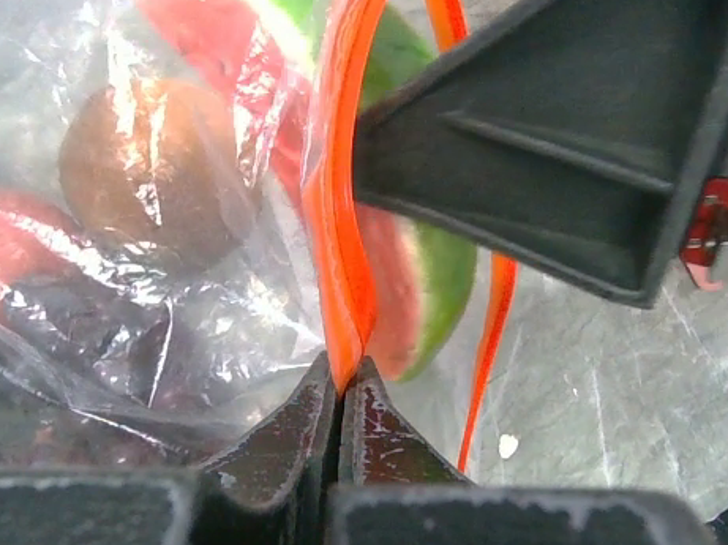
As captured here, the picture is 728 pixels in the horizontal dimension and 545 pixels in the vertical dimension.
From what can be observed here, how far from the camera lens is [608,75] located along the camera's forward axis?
11.2 centimetres

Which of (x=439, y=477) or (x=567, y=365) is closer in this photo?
(x=439, y=477)

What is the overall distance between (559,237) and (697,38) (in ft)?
0.142

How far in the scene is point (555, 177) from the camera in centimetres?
12.5

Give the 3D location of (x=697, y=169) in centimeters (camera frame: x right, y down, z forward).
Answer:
(5.5, -1.7, 10.1)

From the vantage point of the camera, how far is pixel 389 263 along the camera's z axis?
0.159m

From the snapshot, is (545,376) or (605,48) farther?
(545,376)

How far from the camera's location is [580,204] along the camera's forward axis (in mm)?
124

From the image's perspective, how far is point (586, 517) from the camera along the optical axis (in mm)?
34

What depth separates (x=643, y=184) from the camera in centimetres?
11.0

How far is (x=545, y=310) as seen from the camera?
0.294 metres

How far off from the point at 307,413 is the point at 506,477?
7.32 inches

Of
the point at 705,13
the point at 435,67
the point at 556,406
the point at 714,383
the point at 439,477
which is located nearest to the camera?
the point at 439,477

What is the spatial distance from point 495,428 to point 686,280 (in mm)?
134

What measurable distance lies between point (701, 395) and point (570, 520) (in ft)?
1.013

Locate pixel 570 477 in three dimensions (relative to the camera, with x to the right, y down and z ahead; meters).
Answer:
(0.093, 0.092, 0.272)

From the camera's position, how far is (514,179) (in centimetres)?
12.8

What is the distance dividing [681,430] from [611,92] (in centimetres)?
23.3

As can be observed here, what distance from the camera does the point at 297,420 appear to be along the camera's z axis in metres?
0.104

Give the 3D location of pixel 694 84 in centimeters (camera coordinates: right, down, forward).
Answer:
(5.7, -3.3, 10.7)

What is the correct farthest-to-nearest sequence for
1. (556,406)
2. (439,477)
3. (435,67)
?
(556,406) > (435,67) > (439,477)

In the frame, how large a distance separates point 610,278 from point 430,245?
52 mm

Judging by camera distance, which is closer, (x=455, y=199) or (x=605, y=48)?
(x=605, y=48)
